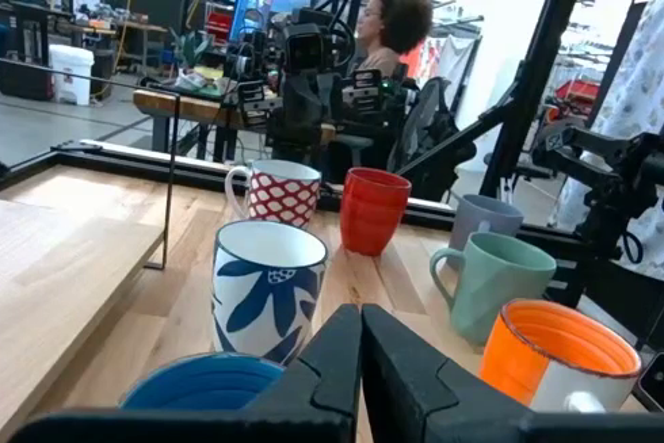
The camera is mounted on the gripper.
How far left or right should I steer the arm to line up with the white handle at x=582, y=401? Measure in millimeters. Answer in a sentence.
The left-right offset of the white handle at x=582, y=401 with respect to the end effector is 139 mm to the right.
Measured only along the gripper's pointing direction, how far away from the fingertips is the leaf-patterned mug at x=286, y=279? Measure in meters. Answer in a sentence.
The remaining forward travel before the fingers are even with the leaf-patterned mug at x=286, y=279 is 0.176 m.
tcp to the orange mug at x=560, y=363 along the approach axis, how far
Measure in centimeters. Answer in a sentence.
In the gripper's forward direction, the gap from the tips to the orange mug at x=560, y=363 measures 12.2 cm.
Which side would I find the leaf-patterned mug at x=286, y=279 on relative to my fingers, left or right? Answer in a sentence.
To line up with the leaf-patterned mug at x=286, y=279, the gripper must shift left.
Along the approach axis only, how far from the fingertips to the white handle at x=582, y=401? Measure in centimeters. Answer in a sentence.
The forward offset of the white handle at x=582, y=401 from the gripper's fingertips along the tool axis is 11.1 cm.
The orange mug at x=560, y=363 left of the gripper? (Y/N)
N
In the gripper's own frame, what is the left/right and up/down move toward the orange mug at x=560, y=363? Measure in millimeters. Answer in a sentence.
Aligning the claw with the orange mug at x=560, y=363 in the end effector's frame takes 128 mm to the right and 96 mm down.
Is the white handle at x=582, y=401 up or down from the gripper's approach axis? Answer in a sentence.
For pointing at the white handle at x=582, y=401, the required vertical shift in gripper coordinates is down.
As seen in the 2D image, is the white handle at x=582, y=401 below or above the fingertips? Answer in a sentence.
In the 2D image, the white handle at x=582, y=401 is below the fingertips.
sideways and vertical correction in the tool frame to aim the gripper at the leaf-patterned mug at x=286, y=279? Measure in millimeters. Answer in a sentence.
In the tool frame, pointing the fingers straight at the leaf-patterned mug at x=286, y=279 calls for a shift of 36 mm to the left and 66 mm down.
